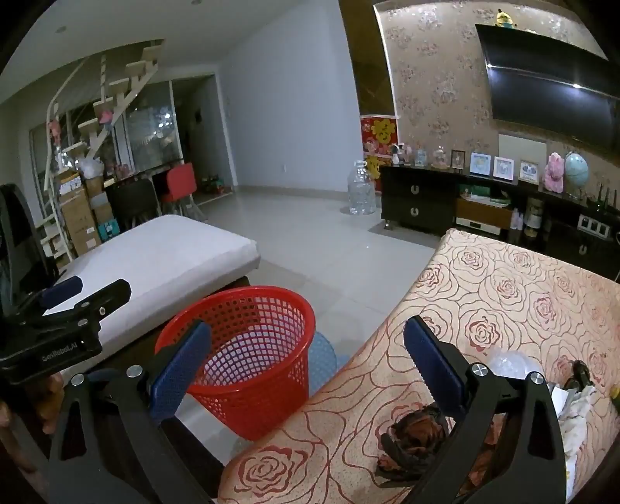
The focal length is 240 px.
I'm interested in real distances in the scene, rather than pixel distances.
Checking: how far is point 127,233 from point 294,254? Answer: 3.2 ft.
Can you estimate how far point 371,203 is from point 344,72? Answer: 4.0 ft.
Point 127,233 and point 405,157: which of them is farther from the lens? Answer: Point 405,157.
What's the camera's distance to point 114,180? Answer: 5.8 ft.
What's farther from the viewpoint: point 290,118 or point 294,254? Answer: Point 290,118.
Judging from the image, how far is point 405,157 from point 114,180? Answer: 8.7 ft.
